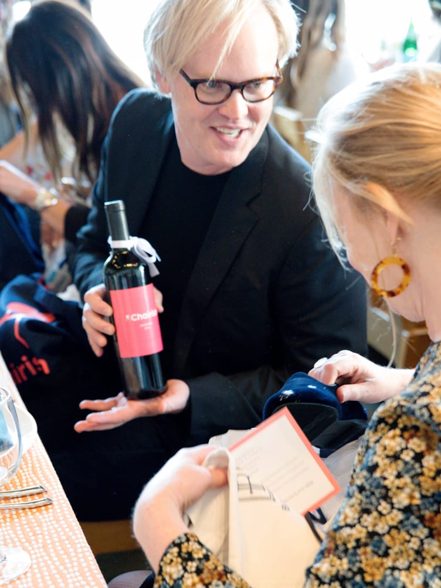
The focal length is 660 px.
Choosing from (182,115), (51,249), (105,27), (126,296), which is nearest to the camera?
(126,296)

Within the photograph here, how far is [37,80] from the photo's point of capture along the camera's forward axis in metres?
2.33

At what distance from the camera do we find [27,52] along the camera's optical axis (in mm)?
2314

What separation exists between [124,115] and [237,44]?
0.51m

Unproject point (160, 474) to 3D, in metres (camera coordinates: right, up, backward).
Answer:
(-0.08, -0.23, -0.84)

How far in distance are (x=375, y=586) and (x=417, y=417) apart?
18 cm

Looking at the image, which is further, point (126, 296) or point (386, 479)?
point (126, 296)

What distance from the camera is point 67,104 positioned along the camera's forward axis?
7.40 ft

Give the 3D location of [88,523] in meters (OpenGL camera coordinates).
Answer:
(-0.28, -0.49, -1.42)

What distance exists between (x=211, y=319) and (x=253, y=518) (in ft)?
2.17

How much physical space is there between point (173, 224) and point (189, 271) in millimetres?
120

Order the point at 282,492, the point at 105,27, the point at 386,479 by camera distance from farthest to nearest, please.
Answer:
the point at 105,27 > the point at 282,492 > the point at 386,479

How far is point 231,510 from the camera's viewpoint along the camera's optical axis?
0.81 meters

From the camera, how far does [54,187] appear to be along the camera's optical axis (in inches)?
91.0

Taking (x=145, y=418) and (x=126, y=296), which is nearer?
(x=126, y=296)

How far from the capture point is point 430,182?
77cm

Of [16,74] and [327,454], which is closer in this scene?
[327,454]

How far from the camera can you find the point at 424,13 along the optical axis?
10.5 ft

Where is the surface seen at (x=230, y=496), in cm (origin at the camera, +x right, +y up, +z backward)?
(1, -25, -82)

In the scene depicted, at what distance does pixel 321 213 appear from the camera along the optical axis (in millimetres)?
1005

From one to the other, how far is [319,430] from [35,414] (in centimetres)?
80

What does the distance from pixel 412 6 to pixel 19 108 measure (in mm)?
1969

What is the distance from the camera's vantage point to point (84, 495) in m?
1.49
